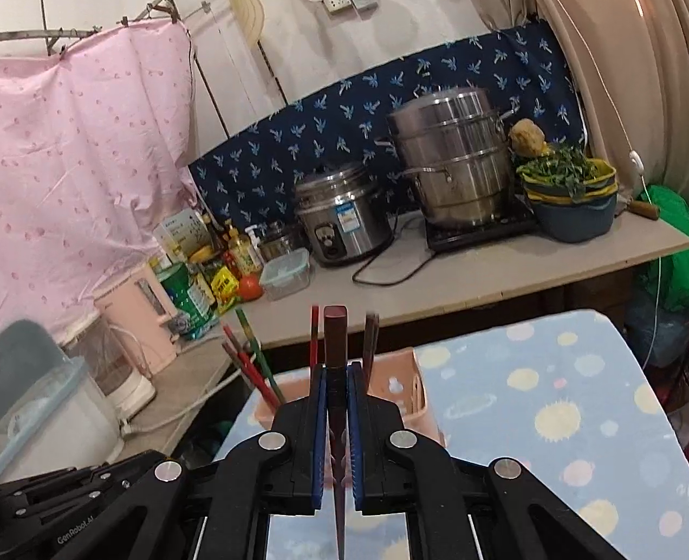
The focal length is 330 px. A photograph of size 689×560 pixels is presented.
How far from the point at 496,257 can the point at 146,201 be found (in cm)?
110.7

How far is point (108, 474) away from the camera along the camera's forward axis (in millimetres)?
137

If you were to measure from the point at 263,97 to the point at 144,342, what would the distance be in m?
0.98

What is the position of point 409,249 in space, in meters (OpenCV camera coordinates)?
(0.179, -0.085, 0.911)

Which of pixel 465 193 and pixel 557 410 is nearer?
pixel 557 410

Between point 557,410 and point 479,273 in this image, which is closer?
point 557,410

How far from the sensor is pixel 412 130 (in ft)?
2.31

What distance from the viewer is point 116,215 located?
0.88m

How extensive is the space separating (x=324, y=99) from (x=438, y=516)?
3.800 ft

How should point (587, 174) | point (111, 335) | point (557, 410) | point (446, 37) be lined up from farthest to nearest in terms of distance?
1. point (446, 37)
2. point (111, 335)
3. point (587, 174)
4. point (557, 410)

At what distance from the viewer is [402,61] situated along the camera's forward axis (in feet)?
2.95

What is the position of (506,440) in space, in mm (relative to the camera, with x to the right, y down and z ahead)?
(196, 190, 337)

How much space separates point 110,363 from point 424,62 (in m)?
1.28

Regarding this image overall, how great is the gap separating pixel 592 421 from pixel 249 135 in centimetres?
125.2

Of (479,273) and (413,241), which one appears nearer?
(479,273)

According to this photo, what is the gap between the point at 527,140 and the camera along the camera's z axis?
72.6cm

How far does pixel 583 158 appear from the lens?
1.696 ft

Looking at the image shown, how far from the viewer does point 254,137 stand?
3.659 ft

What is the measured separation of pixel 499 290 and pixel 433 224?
0.31 m

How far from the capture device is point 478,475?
66 mm

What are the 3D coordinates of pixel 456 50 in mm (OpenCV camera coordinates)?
(360, -735, 845)

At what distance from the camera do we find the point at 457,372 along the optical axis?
1.581 ft

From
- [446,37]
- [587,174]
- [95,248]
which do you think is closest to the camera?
[587,174]
